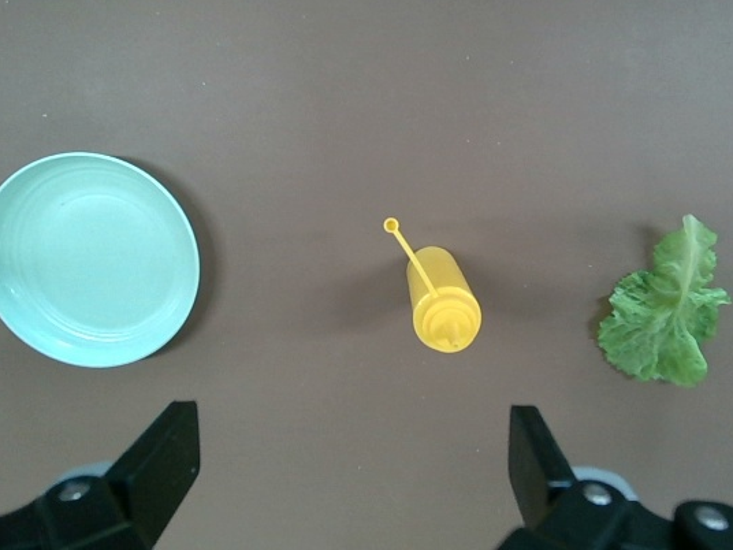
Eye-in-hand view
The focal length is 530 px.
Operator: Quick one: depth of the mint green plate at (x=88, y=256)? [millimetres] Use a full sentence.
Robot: The mint green plate at (x=88, y=256) lies at roughly 493 mm from the camera.
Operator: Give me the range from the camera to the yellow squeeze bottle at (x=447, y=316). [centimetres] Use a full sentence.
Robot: The camera is separated from the yellow squeeze bottle at (x=447, y=316) by 35.4 cm.
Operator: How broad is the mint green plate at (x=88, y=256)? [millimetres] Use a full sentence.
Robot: The width of the mint green plate at (x=88, y=256) is 199 mm.
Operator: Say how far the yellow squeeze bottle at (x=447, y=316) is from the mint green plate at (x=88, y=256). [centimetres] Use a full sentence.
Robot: The 3D distance between the yellow squeeze bottle at (x=447, y=316) and the mint green plate at (x=88, y=256) comes to 35.3 cm.
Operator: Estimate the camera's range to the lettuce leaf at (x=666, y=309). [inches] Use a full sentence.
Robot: The estimated depth of the lettuce leaf at (x=666, y=309) from the camera is 19.4 in.
